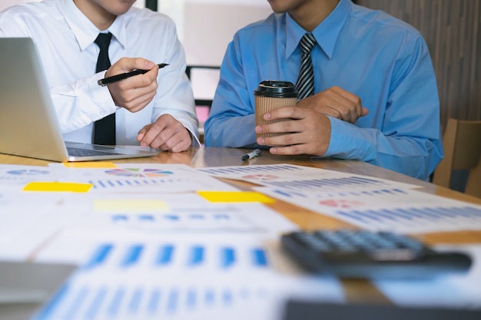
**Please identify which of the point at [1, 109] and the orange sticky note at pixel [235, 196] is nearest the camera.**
The orange sticky note at pixel [235, 196].

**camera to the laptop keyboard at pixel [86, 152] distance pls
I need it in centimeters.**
Approximately 149.6 cm.

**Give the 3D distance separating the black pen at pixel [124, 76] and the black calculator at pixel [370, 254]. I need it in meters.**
Approximately 0.780 m.

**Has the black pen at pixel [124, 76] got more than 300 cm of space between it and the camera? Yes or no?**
No.

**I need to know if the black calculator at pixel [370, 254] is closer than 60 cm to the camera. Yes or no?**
No.

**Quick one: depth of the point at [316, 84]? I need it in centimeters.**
Approximately 188.1 cm.

